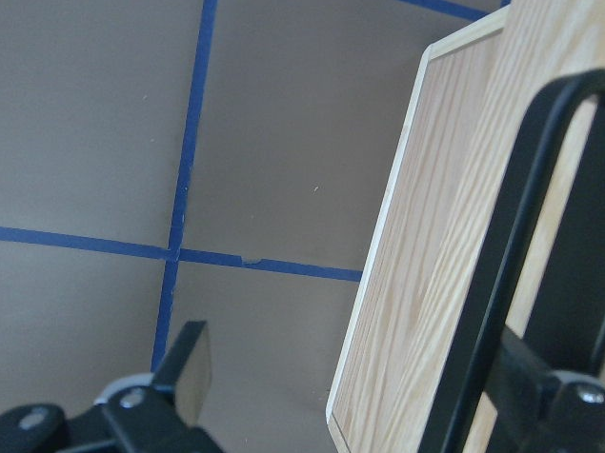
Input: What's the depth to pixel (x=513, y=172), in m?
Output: I'd estimate 0.125 m.
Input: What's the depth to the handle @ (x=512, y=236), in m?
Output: I'd estimate 0.119 m.
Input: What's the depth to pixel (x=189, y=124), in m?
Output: I'd estimate 0.346 m.
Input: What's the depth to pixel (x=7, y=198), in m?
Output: I'd estimate 0.332 m.
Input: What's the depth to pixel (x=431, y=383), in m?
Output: I'd estimate 0.243 m.
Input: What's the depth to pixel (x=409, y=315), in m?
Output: I'd estimate 0.298 m.
